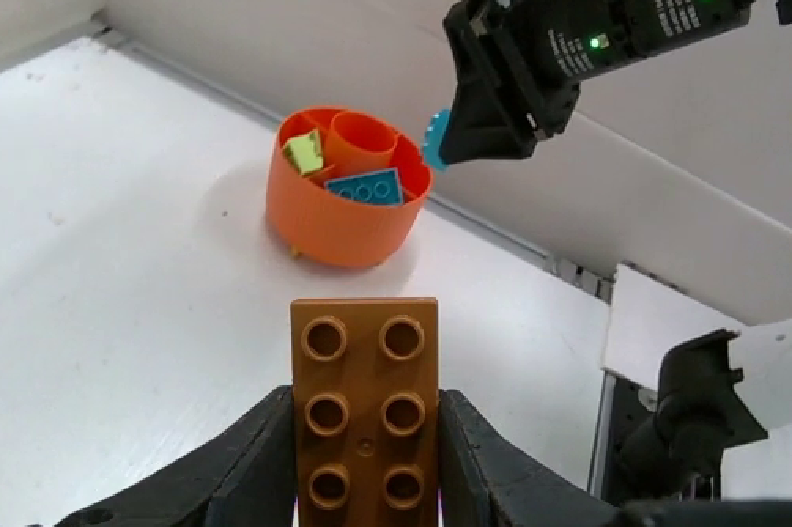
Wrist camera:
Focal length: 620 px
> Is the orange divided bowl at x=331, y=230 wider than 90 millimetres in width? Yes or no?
yes
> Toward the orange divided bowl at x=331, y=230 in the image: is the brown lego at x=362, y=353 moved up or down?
up
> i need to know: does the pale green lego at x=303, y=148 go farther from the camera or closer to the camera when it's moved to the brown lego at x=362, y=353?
closer
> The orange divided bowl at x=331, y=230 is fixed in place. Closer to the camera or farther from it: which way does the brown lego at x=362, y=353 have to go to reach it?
farther
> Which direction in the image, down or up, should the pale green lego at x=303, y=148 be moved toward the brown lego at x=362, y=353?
down
